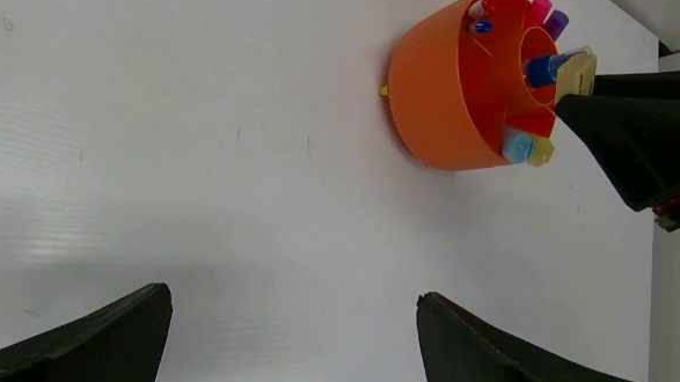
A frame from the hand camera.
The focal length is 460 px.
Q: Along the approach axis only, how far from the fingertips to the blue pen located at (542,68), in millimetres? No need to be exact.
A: 241 mm
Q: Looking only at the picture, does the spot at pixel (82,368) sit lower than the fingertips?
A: yes
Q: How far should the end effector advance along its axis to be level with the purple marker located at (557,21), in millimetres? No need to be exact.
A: 313 mm
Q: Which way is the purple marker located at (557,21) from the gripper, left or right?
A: right
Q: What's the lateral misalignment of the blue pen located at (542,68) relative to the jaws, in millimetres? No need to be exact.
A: right by 181 mm
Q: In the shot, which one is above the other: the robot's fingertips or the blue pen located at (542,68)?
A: the blue pen located at (542,68)
